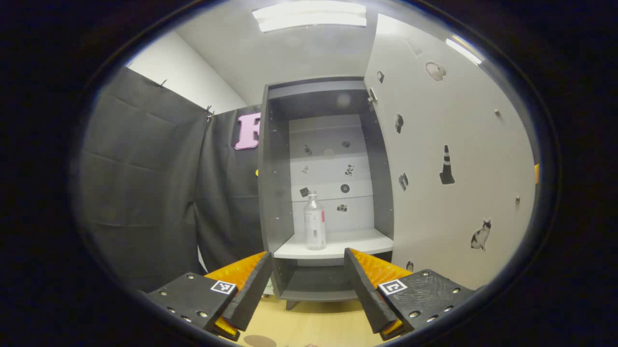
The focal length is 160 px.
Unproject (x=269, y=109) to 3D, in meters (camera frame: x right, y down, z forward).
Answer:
(-0.143, -0.281, 0.520)

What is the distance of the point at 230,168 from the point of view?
101.5 centimetres

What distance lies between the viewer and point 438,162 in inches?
6.96

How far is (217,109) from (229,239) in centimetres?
190.5

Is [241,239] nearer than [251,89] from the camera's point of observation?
Yes

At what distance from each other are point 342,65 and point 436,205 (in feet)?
8.268

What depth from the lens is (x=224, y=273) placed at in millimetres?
85

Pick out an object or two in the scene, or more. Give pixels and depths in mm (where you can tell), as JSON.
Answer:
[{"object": "brown round coaster", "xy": [259, 340]}, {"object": "cabinet", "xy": [277, 193], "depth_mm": 541}, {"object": "clear plastic bottle", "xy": [315, 221]}, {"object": "white shelf", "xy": [347, 243], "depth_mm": 474}]

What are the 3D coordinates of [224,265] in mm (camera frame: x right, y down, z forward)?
(-636, 788, 865)

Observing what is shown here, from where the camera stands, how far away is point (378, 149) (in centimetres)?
52.2

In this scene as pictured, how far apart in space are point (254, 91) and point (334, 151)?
2.531 m

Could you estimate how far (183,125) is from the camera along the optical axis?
89.8 centimetres

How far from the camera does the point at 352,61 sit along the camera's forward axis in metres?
1.630

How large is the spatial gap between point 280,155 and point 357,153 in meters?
0.365

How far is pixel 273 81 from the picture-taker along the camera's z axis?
6.923 feet

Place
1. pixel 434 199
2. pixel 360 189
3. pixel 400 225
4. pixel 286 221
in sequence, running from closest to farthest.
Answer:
pixel 434 199
pixel 400 225
pixel 286 221
pixel 360 189

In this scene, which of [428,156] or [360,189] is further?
[360,189]

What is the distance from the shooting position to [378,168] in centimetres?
54.8
